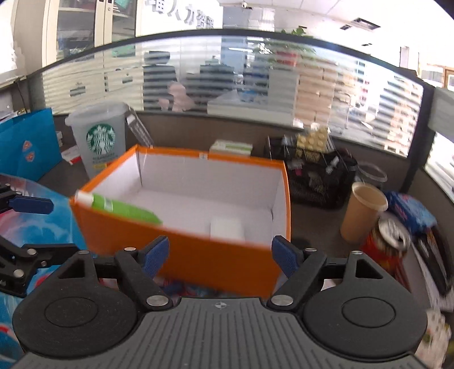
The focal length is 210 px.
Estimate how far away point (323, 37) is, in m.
3.643
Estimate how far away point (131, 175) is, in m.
0.398
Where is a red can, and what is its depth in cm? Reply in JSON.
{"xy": [387, 244], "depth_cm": 18.5}
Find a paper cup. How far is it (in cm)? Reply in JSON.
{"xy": [362, 211], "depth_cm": 29.4}
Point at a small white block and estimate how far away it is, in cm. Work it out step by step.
Pixel: (227, 228)
Endpoints: (210, 227), (243, 229)
Size in the image = √((243 - 210)² + (229 - 227)²) = 33 px
Real size ≈ 5.4 cm
Depth = focal length · real size / size in the image = 210 · 5.4 / 33 = 34.4 cm
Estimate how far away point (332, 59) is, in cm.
35.1
